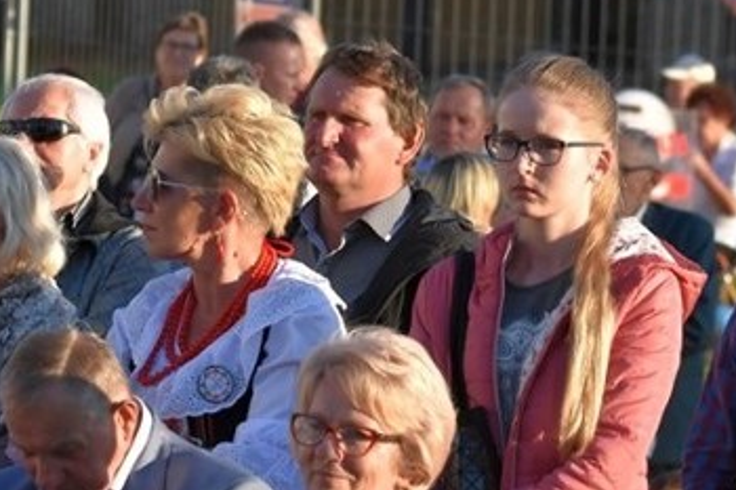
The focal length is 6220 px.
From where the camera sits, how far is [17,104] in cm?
1558

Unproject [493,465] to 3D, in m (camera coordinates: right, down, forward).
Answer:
(0.25, 0.43, 12.22)

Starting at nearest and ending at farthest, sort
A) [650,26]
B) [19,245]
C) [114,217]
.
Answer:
1. [19,245]
2. [114,217]
3. [650,26]

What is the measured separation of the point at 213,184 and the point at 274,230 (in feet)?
0.86

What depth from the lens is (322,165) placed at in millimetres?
13768

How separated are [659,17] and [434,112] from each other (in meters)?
24.9

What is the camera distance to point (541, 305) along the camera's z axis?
12.2m

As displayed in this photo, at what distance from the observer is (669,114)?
27666 mm

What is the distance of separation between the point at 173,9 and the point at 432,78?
353 cm

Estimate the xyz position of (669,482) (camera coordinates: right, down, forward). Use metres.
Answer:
(0.77, 0.61, 16.00)

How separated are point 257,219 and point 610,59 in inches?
1265

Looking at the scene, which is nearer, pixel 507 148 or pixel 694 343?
pixel 507 148

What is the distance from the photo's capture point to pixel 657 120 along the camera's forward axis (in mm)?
24583

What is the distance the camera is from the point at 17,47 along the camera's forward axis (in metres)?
36.8

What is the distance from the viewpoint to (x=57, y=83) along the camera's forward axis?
1555cm

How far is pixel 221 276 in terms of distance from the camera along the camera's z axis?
41.0ft

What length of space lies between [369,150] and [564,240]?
147 centimetres

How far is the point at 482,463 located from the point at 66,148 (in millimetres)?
3226

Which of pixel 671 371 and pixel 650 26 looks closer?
pixel 671 371

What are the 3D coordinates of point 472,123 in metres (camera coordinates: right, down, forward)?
(0.32, -0.37, 19.12)

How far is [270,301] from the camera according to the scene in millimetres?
12317

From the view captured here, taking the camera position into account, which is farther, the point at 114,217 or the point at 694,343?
the point at 694,343

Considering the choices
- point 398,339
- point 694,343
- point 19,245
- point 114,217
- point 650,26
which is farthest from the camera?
point 650,26
